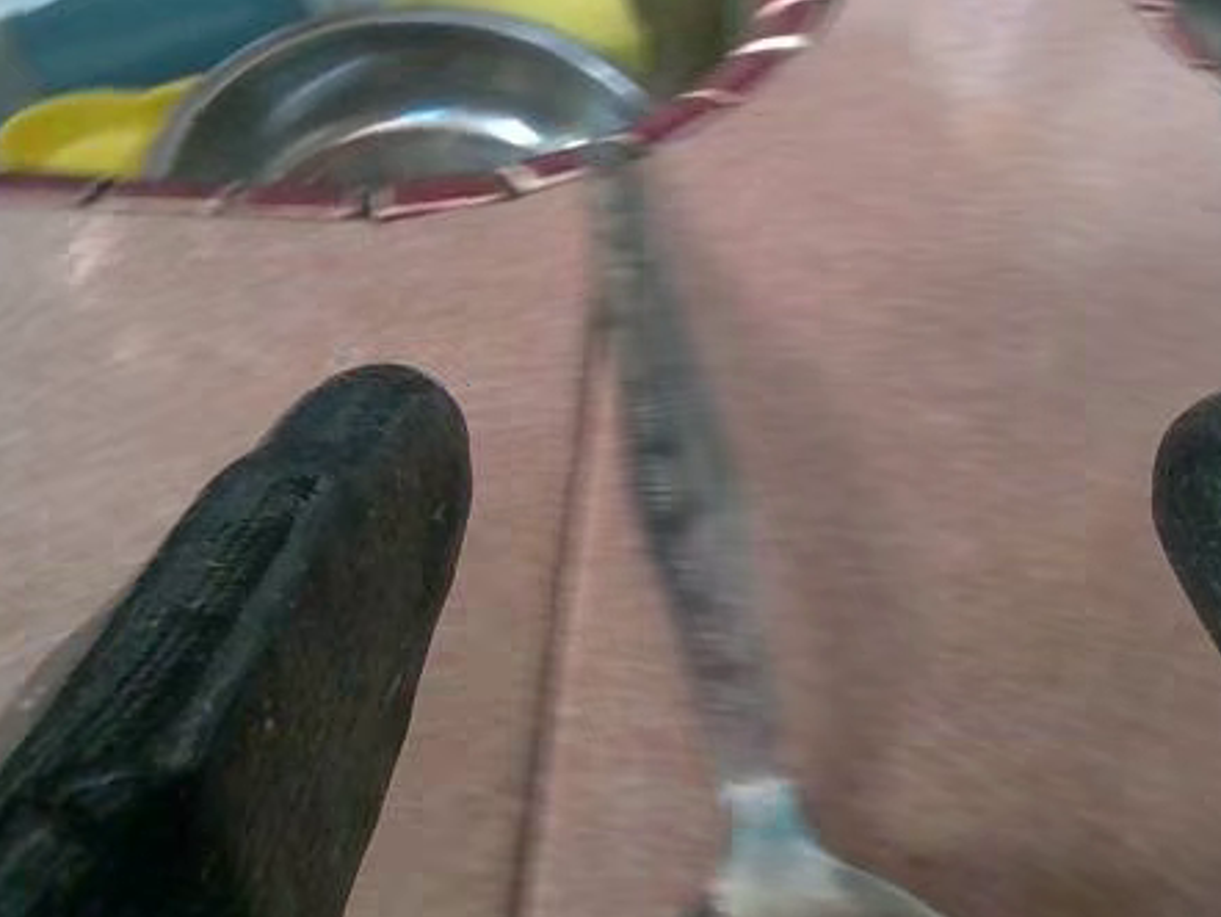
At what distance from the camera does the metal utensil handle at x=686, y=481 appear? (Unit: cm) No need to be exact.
13 cm.
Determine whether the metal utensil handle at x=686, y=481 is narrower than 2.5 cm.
Yes.
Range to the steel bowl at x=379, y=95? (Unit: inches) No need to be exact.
13 in.
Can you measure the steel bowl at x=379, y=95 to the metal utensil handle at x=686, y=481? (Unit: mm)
228 mm.
